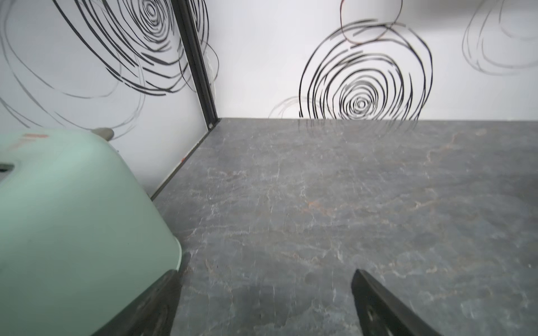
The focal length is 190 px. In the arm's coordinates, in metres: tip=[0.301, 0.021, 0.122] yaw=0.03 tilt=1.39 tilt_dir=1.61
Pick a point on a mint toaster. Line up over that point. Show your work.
Mint toaster: pixel (72, 218)
Spot straight below the gripper: below the image
Error right in the image ≈ -0.116 m
Error up in the image ≈ 0.029 m
Image right, in the arm's axes = (cos(yaw), sin(yaw)) = (cos(0.03), sin(0.03)) = (1.000, 0.030)
Image up, in the arm's axes = (-sin(yaw), cos(yaw)) = (-0.030, 1.000)
Move = error right · image right + error up · image up = -0.116 · (1.000, 0.030) + 0.029 · (-0.030, 1.000) = (-0.117, 0.026) m
New position = tip + move = (0.301, 0.021) + (-0.117, 0.026) = (0.184, 0.047) m
Length of the move = √((-0.117)² + 0.026²) = 0.120 m
Lined up already (within 0.02 m)? 0.120 ≥ 0.02, so no
